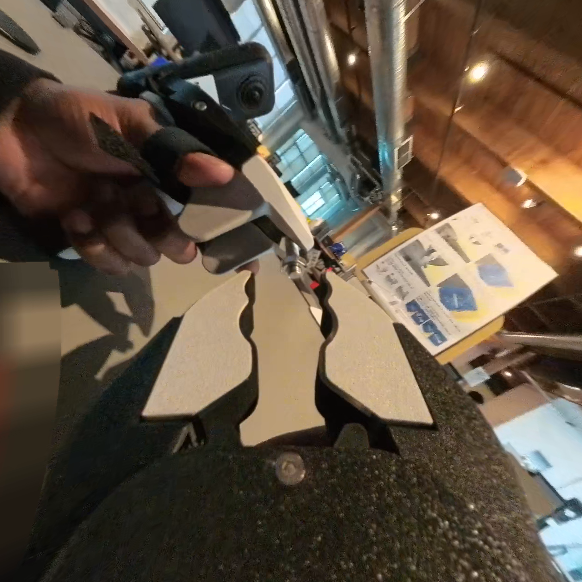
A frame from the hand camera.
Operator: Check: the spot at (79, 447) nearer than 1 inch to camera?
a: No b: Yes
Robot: a
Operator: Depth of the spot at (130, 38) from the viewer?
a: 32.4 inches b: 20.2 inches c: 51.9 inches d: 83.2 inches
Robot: c
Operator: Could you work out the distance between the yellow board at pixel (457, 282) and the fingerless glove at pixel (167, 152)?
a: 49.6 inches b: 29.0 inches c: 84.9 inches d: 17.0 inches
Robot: b
